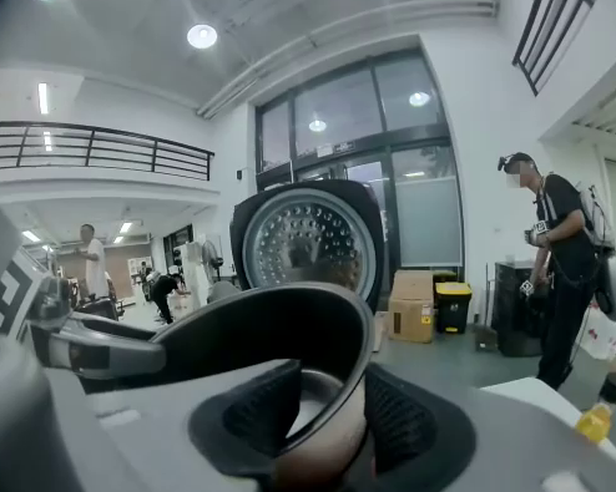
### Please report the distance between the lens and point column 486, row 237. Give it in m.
~1.65 metres

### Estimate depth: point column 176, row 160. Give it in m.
~3.52 metres

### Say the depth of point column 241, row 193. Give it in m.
~3.73 metres

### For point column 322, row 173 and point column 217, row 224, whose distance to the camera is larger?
point column 217, row 224

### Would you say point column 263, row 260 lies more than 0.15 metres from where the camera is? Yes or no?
yes

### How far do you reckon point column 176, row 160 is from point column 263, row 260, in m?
~4.59 metres

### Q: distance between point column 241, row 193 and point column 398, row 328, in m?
~3.60 metres

